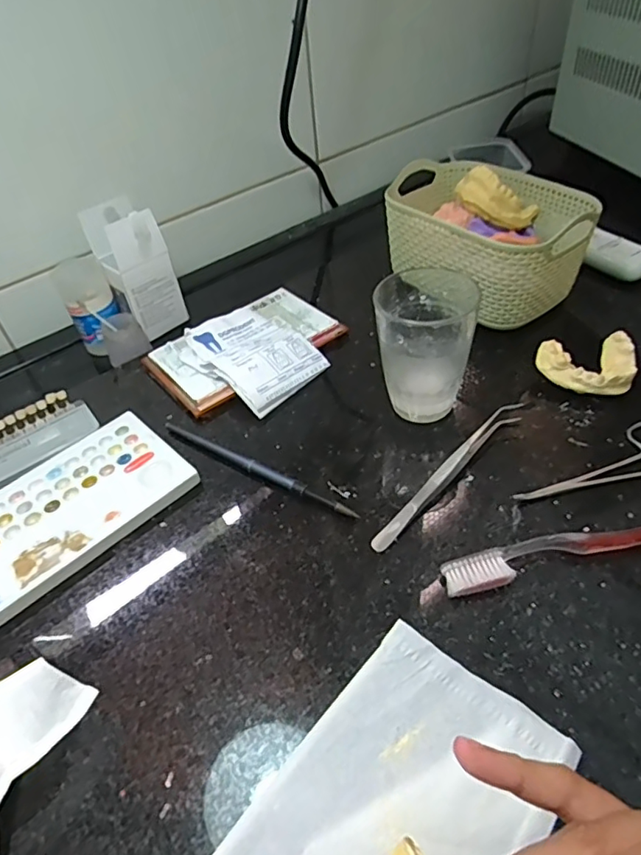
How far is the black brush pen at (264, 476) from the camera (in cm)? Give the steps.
Opposite edges: (167, 429), (358, 517)
Real size parallel to the image plane ≈ 14.6 cm
Size in pixels = √((358 - 167)² + (517 - 429)²) = 210 px
Focal length ≈ 550 px
Depth = focal length × real size / size in pixels = 550 × 14.6 / 210 = 38.2 cm
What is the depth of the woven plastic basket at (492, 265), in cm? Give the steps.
Opposite edges: (384, 204), (580, 270)
Real size parallel to the image plane ≈ 18.3 cm
Size in pixels = √((580 - 384)² + (270 - 204)²) = 207 px
Depth = focal length × real size / size in pixels = 550 × 18.3 / 207 = 48.6 cm
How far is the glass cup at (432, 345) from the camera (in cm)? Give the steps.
Opposite edges: (425, 267), (425, 423)
Real size parallel to the image plane ≈ 10.9 cm
Size in pixels = 423 - 267 = 156 px
Depth = focal length × real size / size in pixels = 550 × 10.9 / 156 = 38.4 cm
